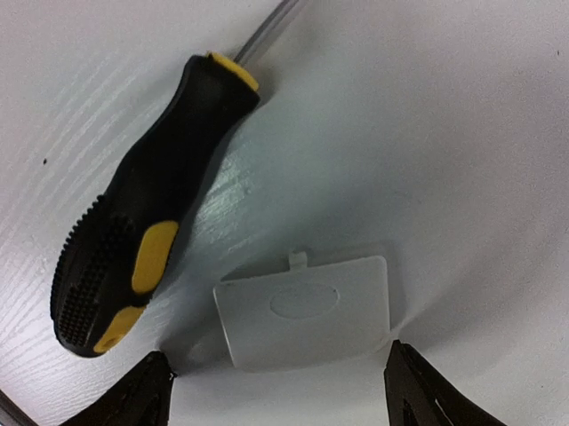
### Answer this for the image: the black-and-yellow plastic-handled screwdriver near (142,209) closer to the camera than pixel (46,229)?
Yep.

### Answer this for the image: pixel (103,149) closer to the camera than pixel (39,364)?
Yep.

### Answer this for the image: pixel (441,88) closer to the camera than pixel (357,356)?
Yep.

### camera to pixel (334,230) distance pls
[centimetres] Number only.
8.1

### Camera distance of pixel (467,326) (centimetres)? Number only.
9.4

